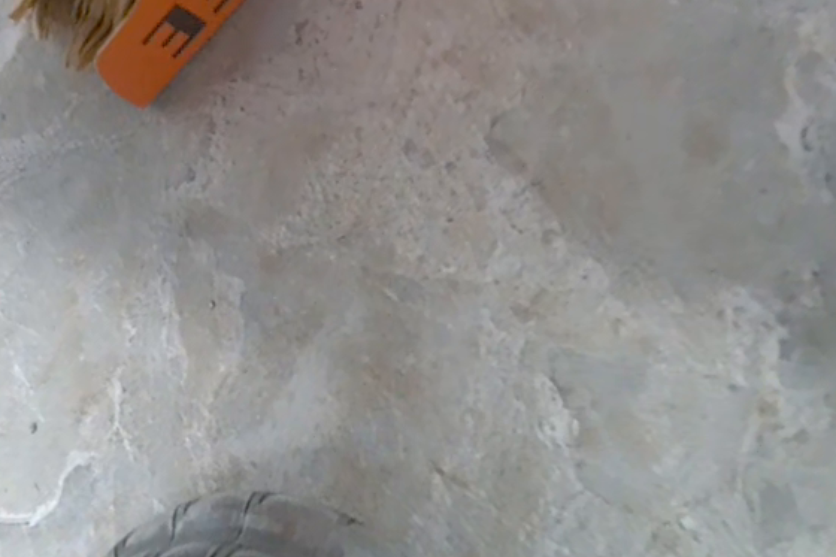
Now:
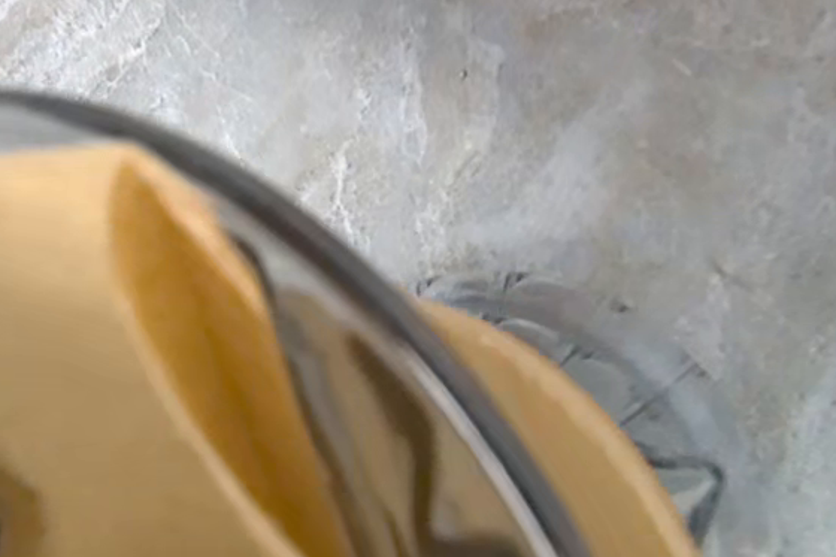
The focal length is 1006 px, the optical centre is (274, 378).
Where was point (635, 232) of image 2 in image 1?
[367, 439]
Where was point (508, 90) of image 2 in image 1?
[250, 317]
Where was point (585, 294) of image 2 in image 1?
[321, 510]
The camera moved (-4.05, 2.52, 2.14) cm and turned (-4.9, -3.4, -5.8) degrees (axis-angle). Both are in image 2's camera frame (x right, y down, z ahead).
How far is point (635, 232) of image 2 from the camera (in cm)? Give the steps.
In image 1: (367, 439)
Lens distortion: small
Corrected for the turn = (367, 439) rotated by (4.9, 3.4, 5.8) degrees = (425, 365)
Parallax in x = 425 - 635 = -210 px
Pixels from centre = 425 - 274 = 151 px
Depth = (focal length * move right - pixels from centre * move ahead) / parallax = (1006 * (-4.05) - 151 * 2.14) / (-210) = (-4074.3 - 323.14) / (-210) = -4397.44 / (-210) = 20.9 cm
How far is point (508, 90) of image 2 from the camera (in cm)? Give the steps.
In image 1: (250, 317)
Lens distortion: small, but non-square pixels can throw off triangulation
Estimated depth ~ 22.1 cm
